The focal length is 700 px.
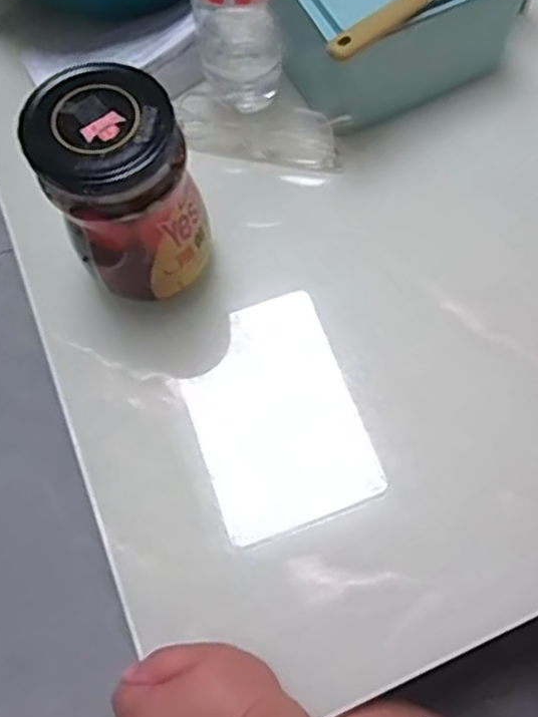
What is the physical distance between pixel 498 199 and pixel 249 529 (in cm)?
34.1

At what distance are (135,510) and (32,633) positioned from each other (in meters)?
0.510

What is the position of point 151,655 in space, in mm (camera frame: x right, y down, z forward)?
(-69, 175, 430)

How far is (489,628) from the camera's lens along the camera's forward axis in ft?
1.394

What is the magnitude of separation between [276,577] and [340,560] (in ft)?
0.140

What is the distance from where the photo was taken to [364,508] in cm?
47.4

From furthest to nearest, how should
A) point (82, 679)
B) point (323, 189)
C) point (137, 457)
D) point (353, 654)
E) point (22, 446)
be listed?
point (22, 446) → point (82, 679) → point (323, 189) → point (137, 457) → point (353, 654)

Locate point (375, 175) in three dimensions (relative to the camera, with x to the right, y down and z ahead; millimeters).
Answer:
(87, -148, 559)

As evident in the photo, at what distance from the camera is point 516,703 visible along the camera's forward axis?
83.3 centimetres

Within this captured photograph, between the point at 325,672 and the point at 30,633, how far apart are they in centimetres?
56.6

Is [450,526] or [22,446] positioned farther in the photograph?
[22,446]

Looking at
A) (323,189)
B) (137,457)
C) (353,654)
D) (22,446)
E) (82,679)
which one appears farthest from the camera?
(22,446)

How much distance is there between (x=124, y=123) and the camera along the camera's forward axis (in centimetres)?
38.7

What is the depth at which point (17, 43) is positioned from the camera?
60.1 centimetres

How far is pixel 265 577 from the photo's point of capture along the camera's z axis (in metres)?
0.458

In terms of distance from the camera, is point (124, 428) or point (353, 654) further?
point (124, 428)

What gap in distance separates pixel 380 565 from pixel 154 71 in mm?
411

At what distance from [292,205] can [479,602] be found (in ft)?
1.024

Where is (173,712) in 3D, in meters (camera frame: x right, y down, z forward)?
(-0.051, 0.191, 0.393)

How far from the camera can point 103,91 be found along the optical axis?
394 mm

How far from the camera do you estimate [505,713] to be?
828 mm

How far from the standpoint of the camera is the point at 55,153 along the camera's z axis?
0.382 meters

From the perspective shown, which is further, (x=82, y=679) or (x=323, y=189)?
(x=82, y=679)
